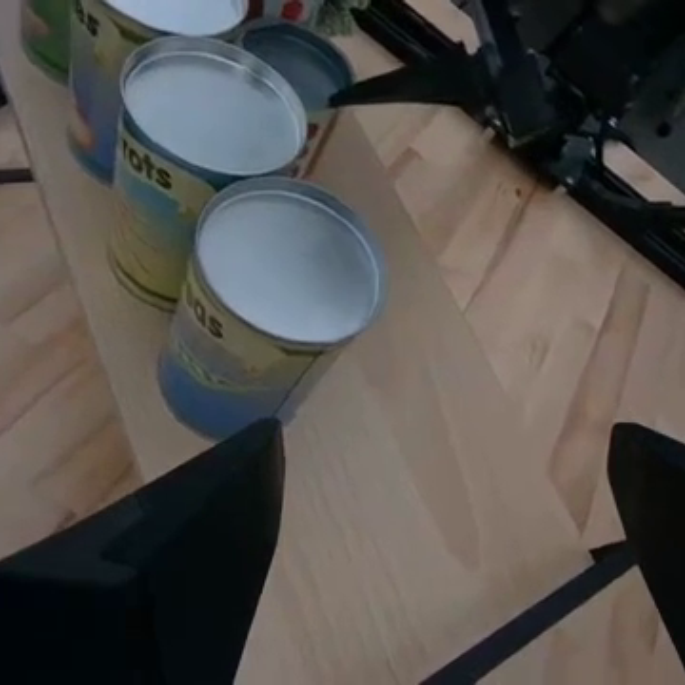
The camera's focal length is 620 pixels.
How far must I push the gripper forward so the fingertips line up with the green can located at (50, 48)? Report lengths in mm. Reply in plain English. Only counting the approach direction, the green can located at (50, 48) is forward of the fingertip plane by 236 millimeters.
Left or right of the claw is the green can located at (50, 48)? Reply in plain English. Aligning the TCP with the green can located at (50, 48) requires a shift to the left.
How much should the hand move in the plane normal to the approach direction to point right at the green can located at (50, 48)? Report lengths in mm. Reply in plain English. In the gripper's frame, pointing the fingers straight at the green can located at (50, 48) calls for a shift of 185 millimeters to the left and 92 millimeters up.
